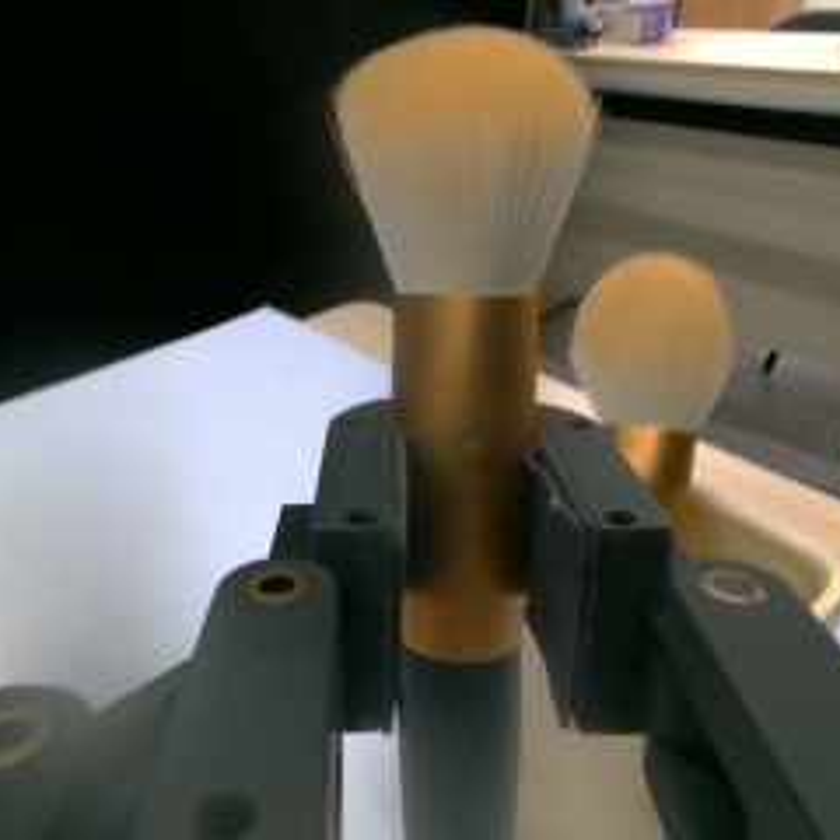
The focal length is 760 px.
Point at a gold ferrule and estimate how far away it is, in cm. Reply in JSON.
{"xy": [467, 337], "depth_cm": 8.7}
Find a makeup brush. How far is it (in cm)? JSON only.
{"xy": [467, 173], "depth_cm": 8.2}
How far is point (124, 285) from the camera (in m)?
1.161
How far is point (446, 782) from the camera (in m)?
0.092
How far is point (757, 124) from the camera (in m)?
0.962
